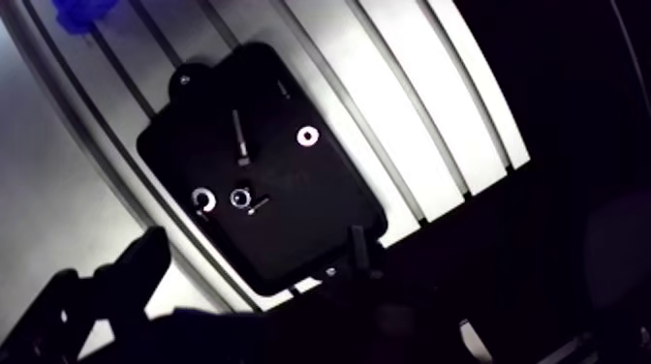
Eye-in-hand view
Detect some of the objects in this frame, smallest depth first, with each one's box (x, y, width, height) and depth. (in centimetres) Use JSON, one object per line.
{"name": "silver bolt", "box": [232, 109, 18, 57], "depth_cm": 30.3}
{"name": "black plastic tray", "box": [138, 44, 249, 251], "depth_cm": 30.5}
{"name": "metal washer", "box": [296, 126, 24, 21], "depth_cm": 31.2}
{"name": "metal washer", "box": [191, 187, 26, 26], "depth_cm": 33.2}

